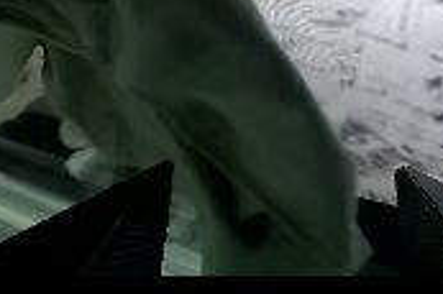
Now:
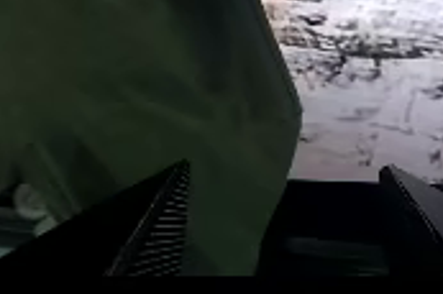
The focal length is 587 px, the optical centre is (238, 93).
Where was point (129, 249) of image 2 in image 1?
on the gripper
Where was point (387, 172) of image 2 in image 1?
on the gripper
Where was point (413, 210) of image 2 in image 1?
on the gripper
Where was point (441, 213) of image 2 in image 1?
on the gripper
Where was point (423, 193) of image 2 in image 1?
on the gripper
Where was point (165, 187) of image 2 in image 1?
on the gripper
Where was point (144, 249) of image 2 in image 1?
on the gripper
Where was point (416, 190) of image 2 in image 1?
on the gripper
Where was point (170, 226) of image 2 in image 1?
on the gripper
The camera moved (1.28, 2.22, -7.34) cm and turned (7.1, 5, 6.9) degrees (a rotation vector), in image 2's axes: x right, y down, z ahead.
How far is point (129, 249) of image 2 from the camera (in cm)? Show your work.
In image 1: it moves with the camera, so can't triangulate
Depth ≈ 11.7 cm
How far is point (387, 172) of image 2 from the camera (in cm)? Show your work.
In image 1: it moves with the camera, so can't triangulate
Depth ≈ 15.6 cm
